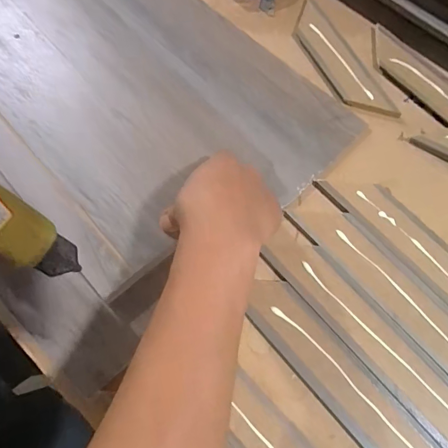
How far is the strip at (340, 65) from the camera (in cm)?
41.7
